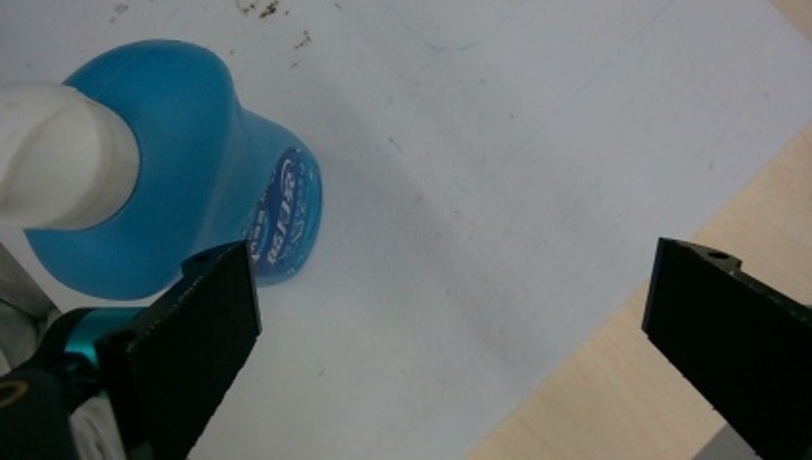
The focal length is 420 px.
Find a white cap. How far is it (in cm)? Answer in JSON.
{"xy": [69, 148], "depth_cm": 8.8}
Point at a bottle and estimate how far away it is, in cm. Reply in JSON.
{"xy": [150, 175], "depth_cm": 10.8}
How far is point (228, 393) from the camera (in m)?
0.270
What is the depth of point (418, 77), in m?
0.286
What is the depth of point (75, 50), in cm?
28.6
